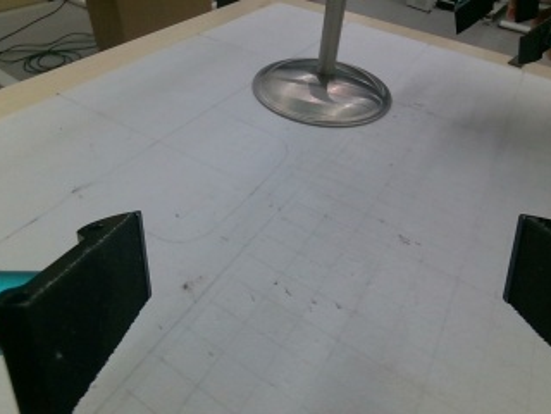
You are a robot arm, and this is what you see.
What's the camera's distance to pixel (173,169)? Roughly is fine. The camera sees pixel (173,169) at a depth of 0.29 m.
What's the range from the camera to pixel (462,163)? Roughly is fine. As far as I can tell, pixel (462,163) is 0.32 m from the camera.
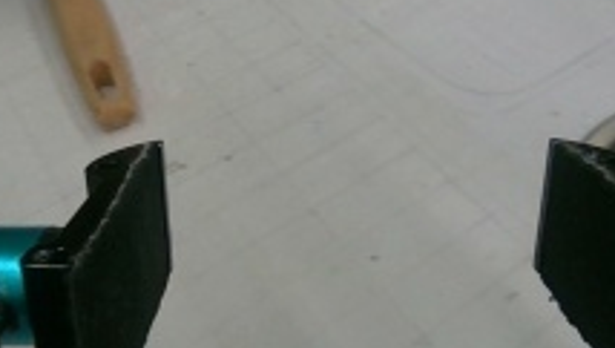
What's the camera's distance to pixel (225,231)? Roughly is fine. The camera sees pixel (225,231) at a depth of 0.22 m.
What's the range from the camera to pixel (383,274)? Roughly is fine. As far as I can tell, pixel (383,274) is 0.20 m from the camera.
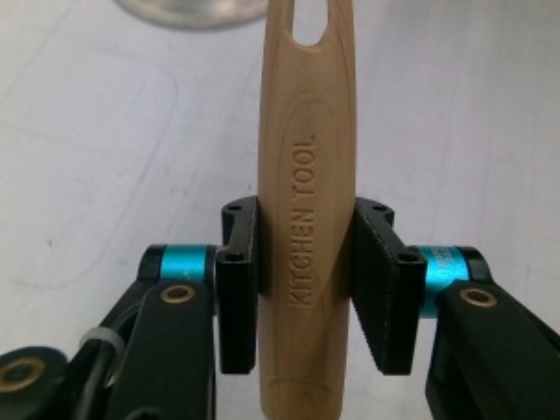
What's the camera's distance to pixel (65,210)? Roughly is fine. The camera sees pixel (65,210) at a depth of 0.20 m.
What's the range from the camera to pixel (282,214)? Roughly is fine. As far as I can tell, pixel (282,214) is 0.08 m from the camera.
